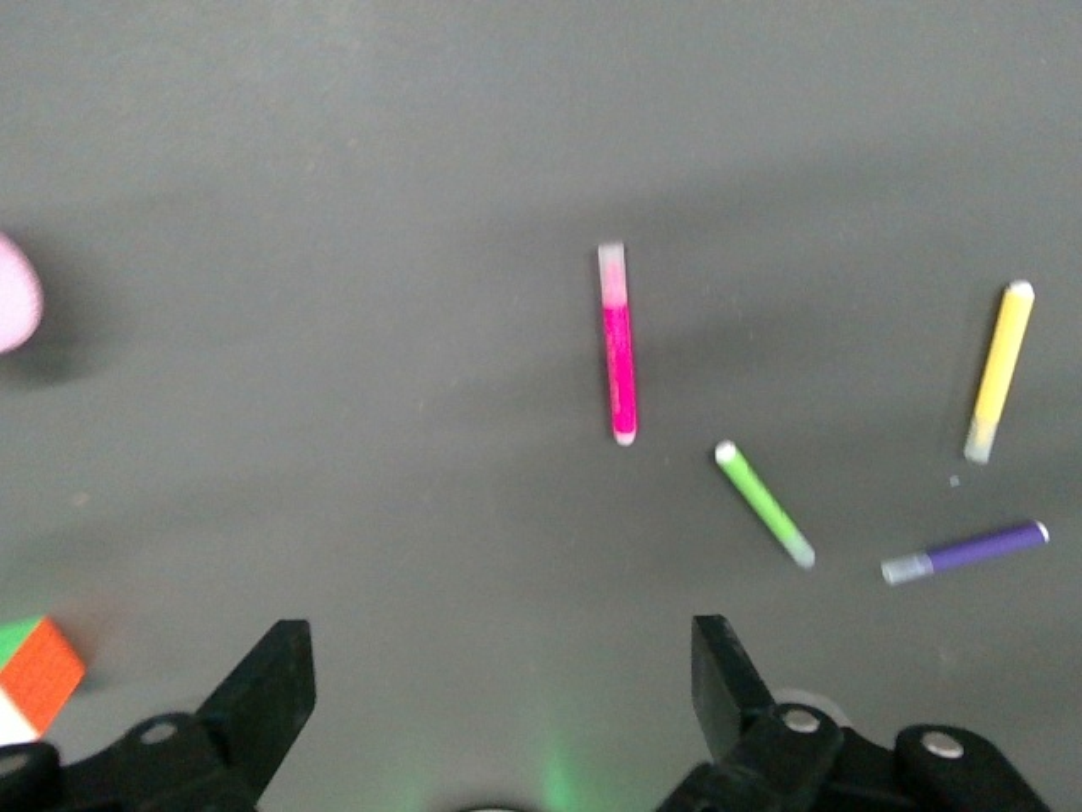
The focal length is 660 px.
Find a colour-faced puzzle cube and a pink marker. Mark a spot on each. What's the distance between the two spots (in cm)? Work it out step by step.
Colour-faced puzzle cube: pixel (43, 669), depth: about 46.5 cm
Pink marker: pixel (611, 254), depth: about 39.9 cm
Difference in the image plane: about 48.7 cm
Depth difference = 46.5 - 39.9 = 6.6 cm
Distance = sqrt(difference in the image plane^2 + depth difference^2) = sqrt(48.7^2 + 6.6^2) = 49.1 cm
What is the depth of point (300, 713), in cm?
14.3
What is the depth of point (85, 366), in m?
0.401
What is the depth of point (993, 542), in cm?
52.5
